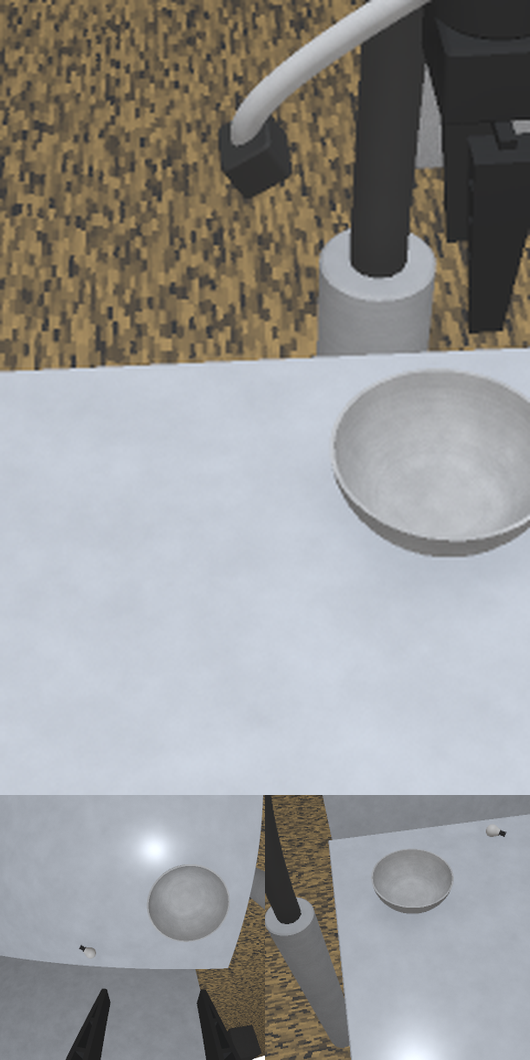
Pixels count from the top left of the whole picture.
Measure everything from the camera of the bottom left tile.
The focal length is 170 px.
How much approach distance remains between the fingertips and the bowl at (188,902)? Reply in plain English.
Ignoring sideways offset, the bowl at (188,902) is ahead of the fingertips along the approach axis by 250 millimetres.
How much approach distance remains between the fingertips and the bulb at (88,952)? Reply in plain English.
Ignoring sideways offset, the bulb at (88,952) is ahead of the fingertips along the approach axis by 235 millimetres.
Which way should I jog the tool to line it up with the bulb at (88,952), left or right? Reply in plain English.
Horizontally, the bulb at (88,952) is offset from the gripper to the left.
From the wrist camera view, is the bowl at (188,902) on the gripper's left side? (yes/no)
No.
